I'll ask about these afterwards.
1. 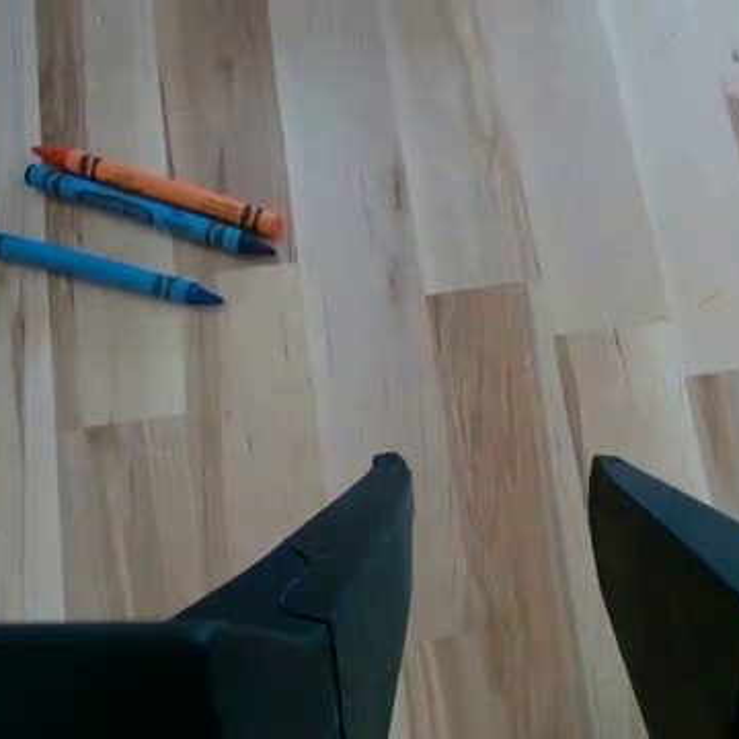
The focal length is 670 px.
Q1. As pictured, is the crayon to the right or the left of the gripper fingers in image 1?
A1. left

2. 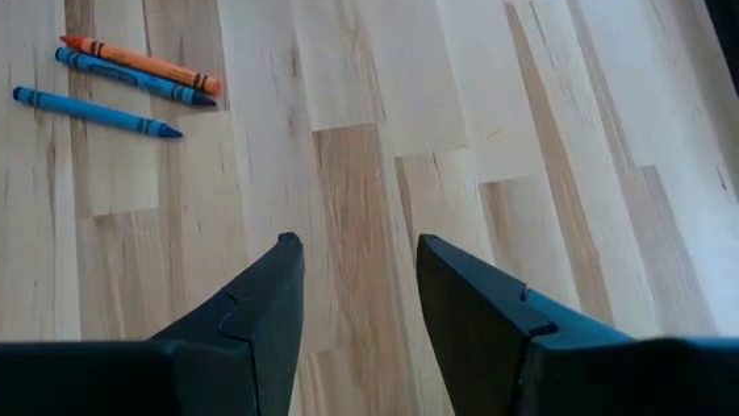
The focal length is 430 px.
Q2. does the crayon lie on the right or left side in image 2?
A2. left

